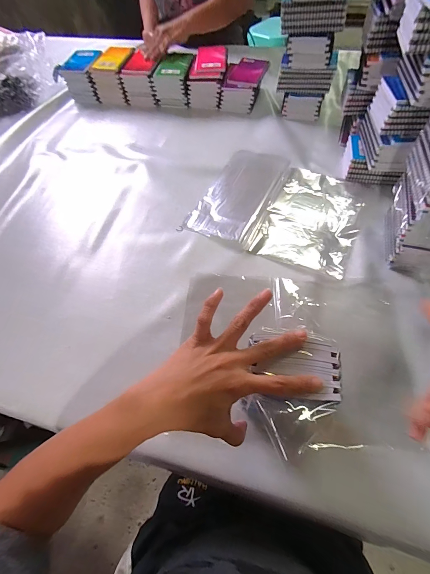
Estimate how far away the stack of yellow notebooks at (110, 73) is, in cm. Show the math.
Edge pixels: (111, 46), (111, 106)
Actual size ≈ 17.7 cm
Apparent size = 106 - 46 = 60 px
Focal length ≈ 280 px
Distance = focal length * actual size / apparent size = 280 * 17.7 / 60 = 82.6 cm
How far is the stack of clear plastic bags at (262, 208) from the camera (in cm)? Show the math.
Edge pixels: (209, 188), (356, 238)
Actual size ≈ 31.3 cm
Apparent size = sqrt((356 - 209)^2 + (238 - 188)^2) = 155 px
Distance = focal length * actual size / apparent size = 280 * 31.3 / 155 = 56.5 cm
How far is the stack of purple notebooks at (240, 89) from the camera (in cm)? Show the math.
Edge pixels: (251, 58), (232, 114)
Actual size ≈ 16.1 cm
Apparent size = sqrt((251 - 232)^2 + (114 - 58)^2) = 59 px
Distance = focal length * actual size / apparent size = 280 * 16.1 / 59 = 76.4 cm
